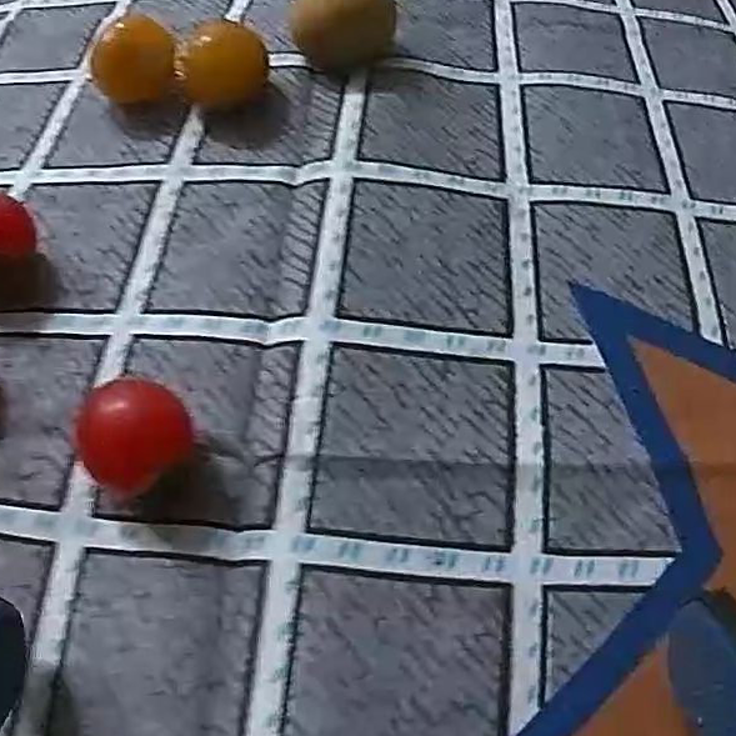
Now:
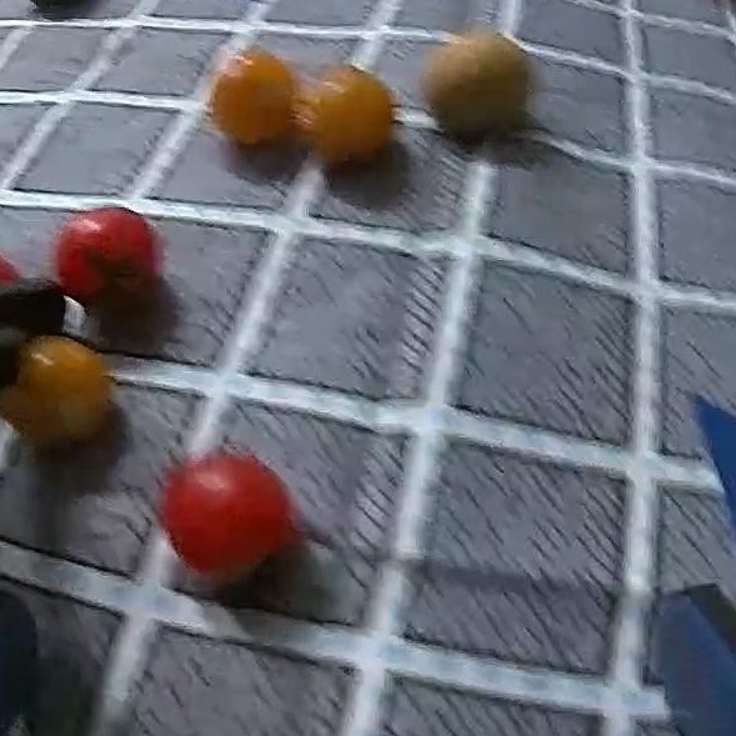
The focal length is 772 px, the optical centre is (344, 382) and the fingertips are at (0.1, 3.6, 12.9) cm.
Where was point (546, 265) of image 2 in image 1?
[419, 179]
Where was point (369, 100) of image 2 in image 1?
[242, 49]
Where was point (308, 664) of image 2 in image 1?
[225, 566]
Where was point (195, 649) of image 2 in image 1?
[120, 565]
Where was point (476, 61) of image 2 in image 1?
[340, 0]
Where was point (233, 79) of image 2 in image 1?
[109, 45]
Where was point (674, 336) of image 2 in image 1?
[547, 230]
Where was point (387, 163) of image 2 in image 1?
[265, 104]
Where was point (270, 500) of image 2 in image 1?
[172, 420]
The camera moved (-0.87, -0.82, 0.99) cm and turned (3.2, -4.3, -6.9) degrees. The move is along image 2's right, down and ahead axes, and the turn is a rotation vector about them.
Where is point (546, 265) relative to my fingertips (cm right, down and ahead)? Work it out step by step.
Same point in image 1: (419, 179)
Lens distortion: too large to triangulate
Depth by eye ~ 15.6 cm
Right of the camera = (x - centre x) * depth / focal length = (546 - 344) * 15.6 / 772 = 4.1 cm
Down from the camera = (y - centre y) * depth / focal length = (265 - 382) * 15.6 / 772 = -2.4 cm
Offset = (right, down, depth) - fingertips = (4.1, -2.4, 15.6) - (0.1, 3.6, 12.9) = (4.0, -6.0, 2.7) cm
Is that point where the fingertips would close? no
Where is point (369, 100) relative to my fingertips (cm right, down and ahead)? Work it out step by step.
Same point in image 1: (242, 49)
Lens distortion: too large to triangulate
Depth by eye ~ 16.4 cm
Right of the camera ~ 0.5 cm
Down from the camera ~ -6.3 cm
Offset = (right, down, depth) - fingertips = (0.5, -6.3, 16.4) - (0.1, 3.6, 12.9) = (0.4, -9.9, 3.5) cm
Is that point where the fingertips would close? no
